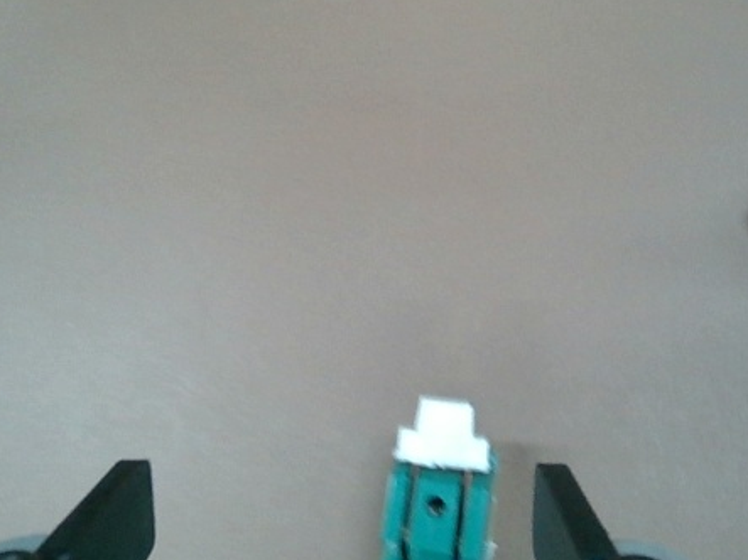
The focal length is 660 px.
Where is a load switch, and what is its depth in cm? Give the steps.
Pixel: (433, 554)
Edge pixels: (383, 522), (489, 534)
Span in pixels = sqrt((489 - 383)**2 + (534 - 522)**2) = 107 px
True span ~ 4.3 cm
Depth = focal length * true span / span in pixels = 660 * 4.3 / 107 = 26.5 cm
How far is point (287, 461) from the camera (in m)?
0.335
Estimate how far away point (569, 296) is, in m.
0.346
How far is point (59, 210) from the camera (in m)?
0.431
